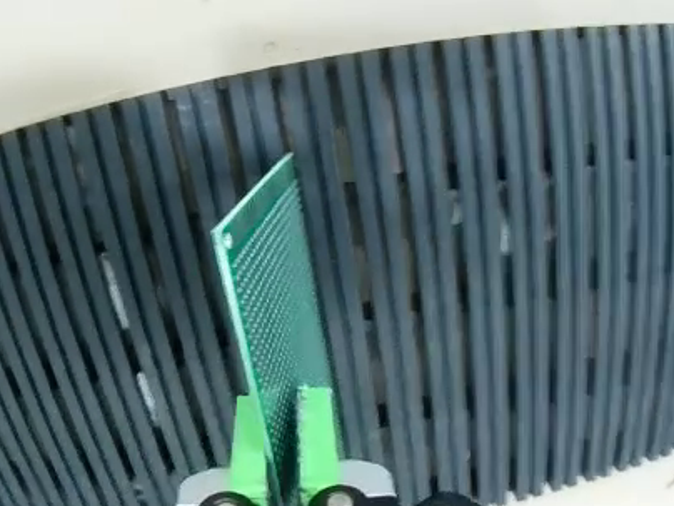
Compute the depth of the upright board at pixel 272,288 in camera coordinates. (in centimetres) About 13.5 cm.
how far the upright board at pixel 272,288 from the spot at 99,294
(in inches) 3.0 in or so.
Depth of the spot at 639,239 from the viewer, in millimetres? Its depth is about 191 mm.
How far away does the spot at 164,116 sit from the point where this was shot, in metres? The camera is 0.166 m from the spot at 164,116.
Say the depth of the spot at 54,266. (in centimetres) 17.8 cm, roughly.
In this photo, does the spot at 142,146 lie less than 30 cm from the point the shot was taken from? Yes
